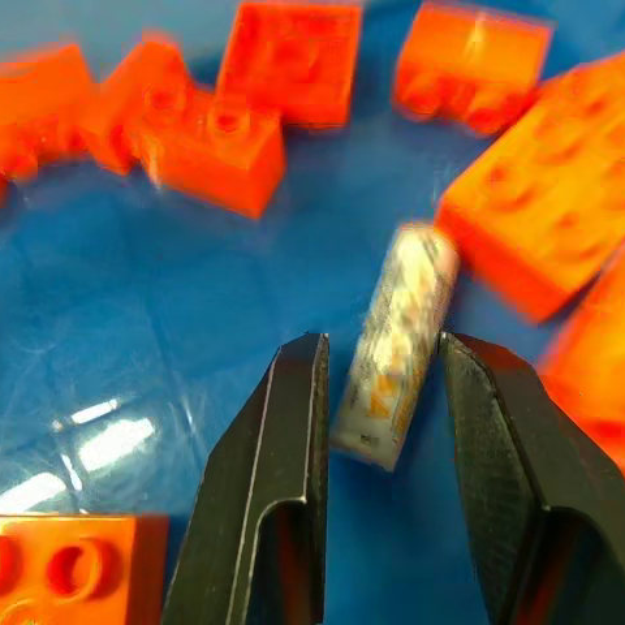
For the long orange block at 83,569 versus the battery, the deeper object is the battery.
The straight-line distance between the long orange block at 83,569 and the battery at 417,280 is 8.1 centimeters.
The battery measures 1.5 centimeters across.
